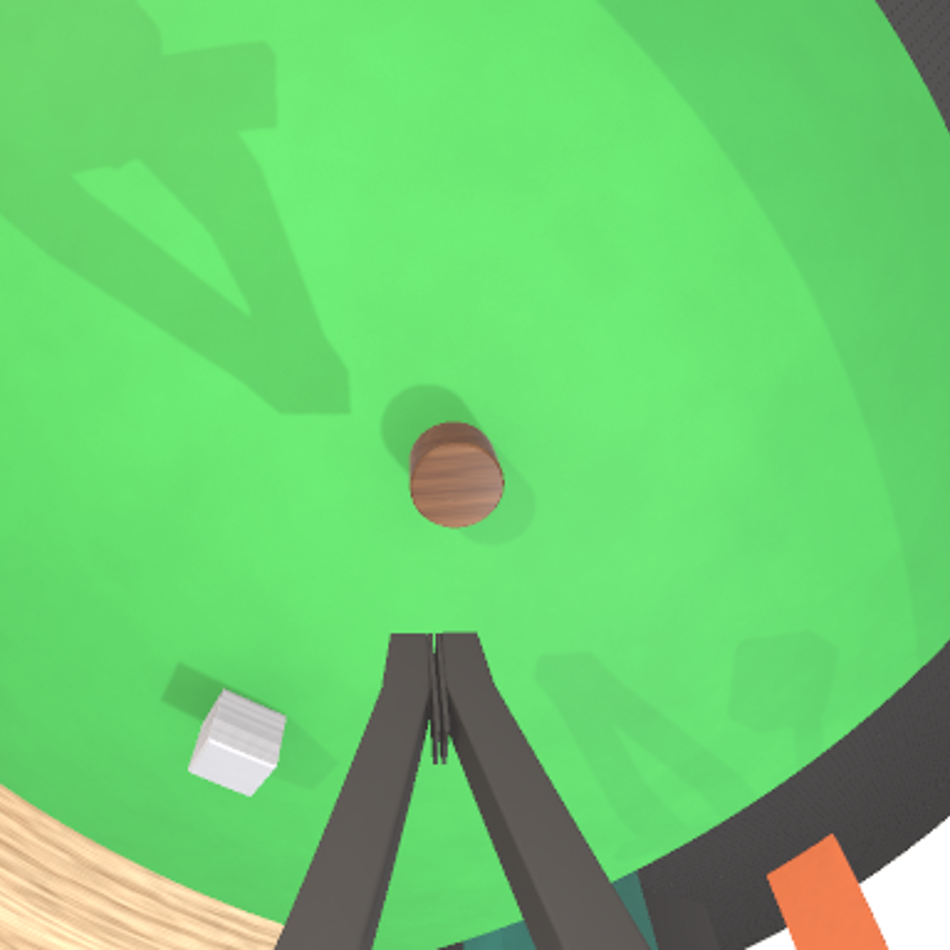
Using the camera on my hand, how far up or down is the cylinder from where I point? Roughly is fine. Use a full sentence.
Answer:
In the end effector frame, the vertical misalignment between the approach axis and the cylinder is 24 mm up.
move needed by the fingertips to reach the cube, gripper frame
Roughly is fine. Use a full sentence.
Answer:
To land the fingertips on the cube, translate the gripper 81 mm to the left, 106 mm down and 42 mm forward.
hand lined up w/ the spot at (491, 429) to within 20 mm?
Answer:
No.
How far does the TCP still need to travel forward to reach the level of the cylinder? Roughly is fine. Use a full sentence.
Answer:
Along the gripper's pointing direction, the cylinder lies ahead of the fingertips by 54 mm.
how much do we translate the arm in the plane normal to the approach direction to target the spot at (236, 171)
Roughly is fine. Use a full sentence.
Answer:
Pointing the fingers straight at the spot at (236, 171) calls for a shift of 60 mm to the left and 121 mm up.
